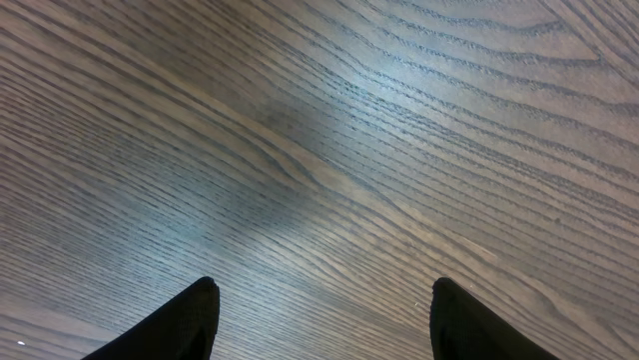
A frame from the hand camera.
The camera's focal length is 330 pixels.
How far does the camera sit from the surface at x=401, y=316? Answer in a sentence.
As far as I can tell, the surface at x=401, y=316 is 0.217 meters from the camera.
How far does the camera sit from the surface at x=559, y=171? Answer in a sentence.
As far as I can tell, the surface at x=559, y=171 is 0.191 meters from the camera.
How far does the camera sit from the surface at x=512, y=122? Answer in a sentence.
As far as I can tell, the surface at x=512, y=122 is 0.178 meters from the camera.
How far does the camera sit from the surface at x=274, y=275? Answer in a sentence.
As far as I can tell, the surface at x=274, y=275 is 0.197 meters from the camera.
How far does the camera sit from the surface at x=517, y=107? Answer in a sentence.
As far as I can tell, the surface at x=517, y=107 is 0.175 meters from the camera.
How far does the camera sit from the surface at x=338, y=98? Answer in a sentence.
As far as I can tell, the surface at x=338, y=98 is 0.165 meters from the camera.
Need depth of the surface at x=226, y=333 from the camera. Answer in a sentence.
The surface at x=226, y=333 appears at a camera distance of 0.209 meters.
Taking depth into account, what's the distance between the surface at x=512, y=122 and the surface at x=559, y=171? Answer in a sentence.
In the real scene, the surface at x=512, y=122 and the surface at x=559, y=171 are separated by 0.046 meters, point to point.
